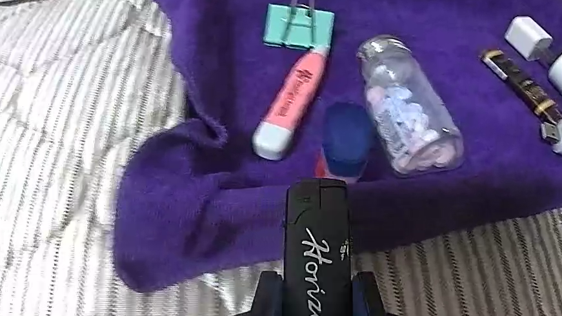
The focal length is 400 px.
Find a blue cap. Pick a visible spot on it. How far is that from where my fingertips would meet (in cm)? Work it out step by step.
Where the fingertips would meet: at (315, 285), depth: about 13.1 cm
Blue cap: at (346, 138), depth: about 16.7 cm
Forward = object depth - fingertip depth = 16.7 - 13.1 = 3.6 cm
Right of the fingertips: about 1.3 cm
Down from the fingertips: about -5.3 cm
Straight-line distance = sqrt(forward^2 + right^2 + down^2) = sqrt(3.6^2 + 1.3^2 + (-5.3)^2) = 6.5 cm
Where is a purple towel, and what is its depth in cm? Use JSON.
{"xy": [451, 187], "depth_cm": 16.4}
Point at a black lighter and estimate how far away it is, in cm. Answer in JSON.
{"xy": [317, 303], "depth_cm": 11.5}
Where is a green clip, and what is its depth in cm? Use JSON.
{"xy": [300, 26], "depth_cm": 24.1}
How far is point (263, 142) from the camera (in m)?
0.189
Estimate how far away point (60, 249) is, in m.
0.159
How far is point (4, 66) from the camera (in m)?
0.217
